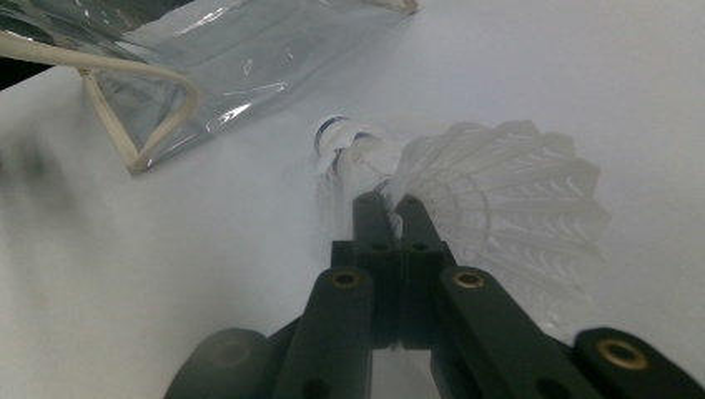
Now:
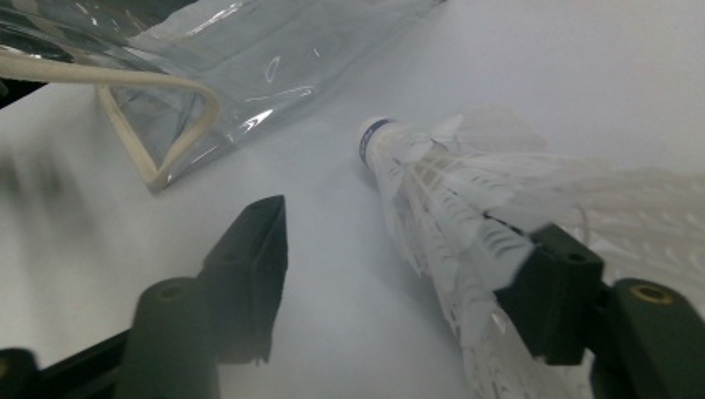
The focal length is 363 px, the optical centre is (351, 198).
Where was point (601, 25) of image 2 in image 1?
[541, 41]
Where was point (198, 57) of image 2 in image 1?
[184, 55]
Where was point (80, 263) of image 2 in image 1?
[60, 236]
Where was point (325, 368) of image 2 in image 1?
[274, 321]
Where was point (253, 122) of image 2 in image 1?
[230, 114]
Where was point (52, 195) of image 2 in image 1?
[35, 176]
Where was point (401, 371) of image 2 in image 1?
hidden
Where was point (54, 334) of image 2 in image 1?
[31, 298]
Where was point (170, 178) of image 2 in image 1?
[150, 162]
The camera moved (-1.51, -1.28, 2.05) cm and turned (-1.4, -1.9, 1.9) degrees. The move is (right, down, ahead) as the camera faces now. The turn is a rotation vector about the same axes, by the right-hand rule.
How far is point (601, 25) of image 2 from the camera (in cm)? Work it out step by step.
Same point in image 1: (541, 41)
Lens distortion: small
Corrected for the turn = (541, 41) rotated by (1.4, 1.9, -1.9) degrees = (553, 21)
Shift in x = 553 - 601 = -48 px
Pixels from centre = 553 - 351 = 202 px
Depth = (focal length × move right - pixels from centre × move ahead) / shift = (363 × (-1.51) - 202 × 2.05) / (-48) = (-548.13 - 414.1) / (-48) = -962.23 / (-48) = 20.0 cm
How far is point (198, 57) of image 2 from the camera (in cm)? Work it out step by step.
Same point in image 1: (184, 55)
Lens distortion: small
Corrected for the turn = (184, 55) rotated by (1.4, 1.9, -1.9) degrees = (192, 52)
Shift in x = 192 - 198 = -6 px, too small to triangulate
Depth by eye ≈ 31.8 cm
